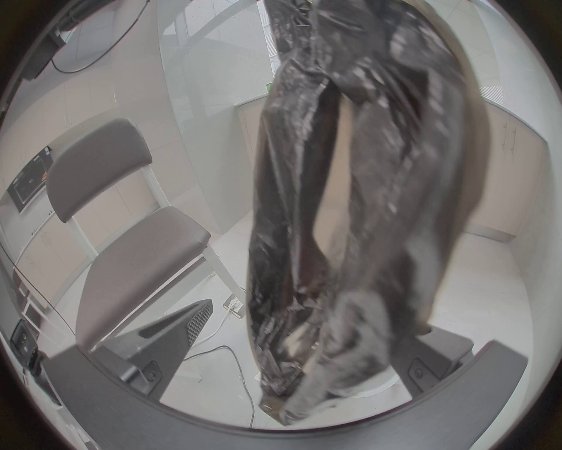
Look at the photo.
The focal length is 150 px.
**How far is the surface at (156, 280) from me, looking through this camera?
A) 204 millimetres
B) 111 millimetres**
A

